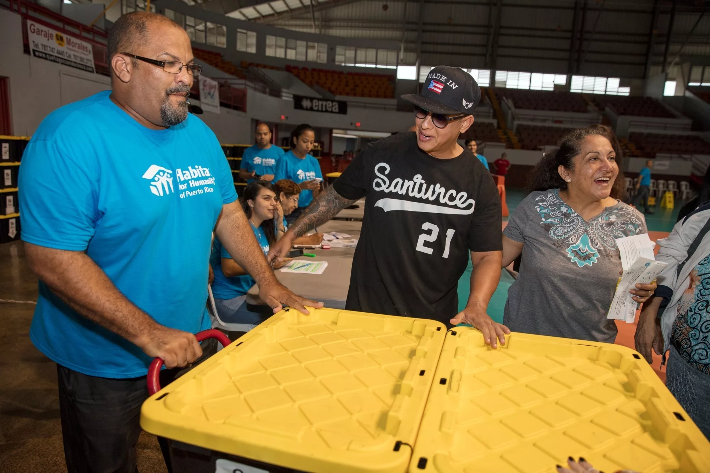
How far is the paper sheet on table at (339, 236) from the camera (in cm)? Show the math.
Endpoints: (323, 239), (352, 235)
True size ≈ 28.5 cm
Size in pixels = sqrt((352 - 323)^2 + (239 - 235)^2) = 29 px
Focal length ≈ 440 px
Depth = focal length * true size / size in pixels = 440 * 28.5 / 29 = 432.4 cm
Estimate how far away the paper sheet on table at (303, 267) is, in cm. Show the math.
Endpoints: (283, 266), (326, 268)
True size ≈ 30.7 cm
Size in pixels = sqrt((326 - 283)^2 + (268 - 266)^2) = 43 px
Depth = focal length * true size / size in pixels = 440 * 30.7 / 43 = 314.1 cm
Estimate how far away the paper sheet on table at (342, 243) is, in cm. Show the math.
Endpoints: (329, 242), (357, 242)
True size ≈ 25.1 cm
Size in pixels = 357 - 329 = 28 px
Depth = focal length * true size / size in pixels = 440 * 25.1 / 28 = 394.4 cm
